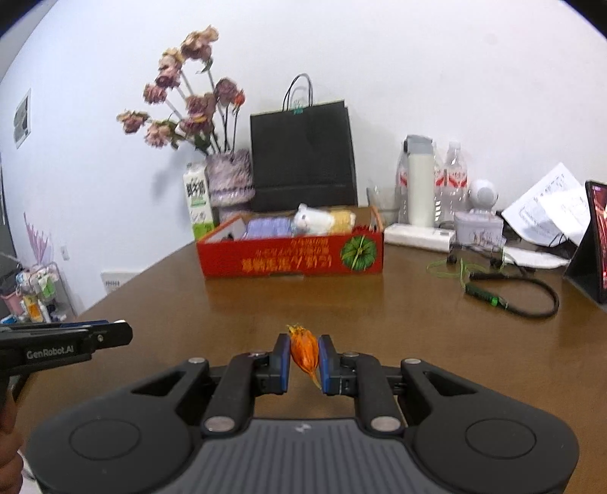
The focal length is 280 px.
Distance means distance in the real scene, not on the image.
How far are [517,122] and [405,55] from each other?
0.356 m

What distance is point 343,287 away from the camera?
0.420m

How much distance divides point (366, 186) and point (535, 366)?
621 millimetres

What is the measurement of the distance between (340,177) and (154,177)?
2.270 feet

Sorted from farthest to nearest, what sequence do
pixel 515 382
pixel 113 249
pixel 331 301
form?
pixel 113 249 → pixel 331 301 → pixel 515 382

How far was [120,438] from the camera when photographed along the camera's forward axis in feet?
0.141

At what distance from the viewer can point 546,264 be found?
376 millimetres

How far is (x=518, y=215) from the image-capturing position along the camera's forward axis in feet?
1.880

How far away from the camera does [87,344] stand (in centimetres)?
11.9

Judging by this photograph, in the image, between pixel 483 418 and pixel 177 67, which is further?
pixel 177 67

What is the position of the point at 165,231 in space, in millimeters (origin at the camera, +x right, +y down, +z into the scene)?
(-524, -159, 962)

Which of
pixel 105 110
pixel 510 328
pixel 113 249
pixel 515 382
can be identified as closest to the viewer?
pixel 515 382

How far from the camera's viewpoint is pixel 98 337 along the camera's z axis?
5.05 inches

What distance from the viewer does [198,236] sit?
802 millimetres

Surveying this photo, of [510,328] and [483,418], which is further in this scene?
[510,328]

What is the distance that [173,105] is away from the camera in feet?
2.444

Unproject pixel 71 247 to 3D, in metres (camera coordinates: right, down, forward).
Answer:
(-1.307, -0.148, 1.175)

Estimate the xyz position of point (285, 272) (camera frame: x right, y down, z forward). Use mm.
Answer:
(-33, -3, 475)

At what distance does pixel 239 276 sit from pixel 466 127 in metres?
0.676

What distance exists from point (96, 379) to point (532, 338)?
522 millimetres

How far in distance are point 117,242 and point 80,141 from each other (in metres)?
0.544

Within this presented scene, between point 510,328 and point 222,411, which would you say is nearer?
point 222,411

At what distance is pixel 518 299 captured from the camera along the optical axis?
316mm
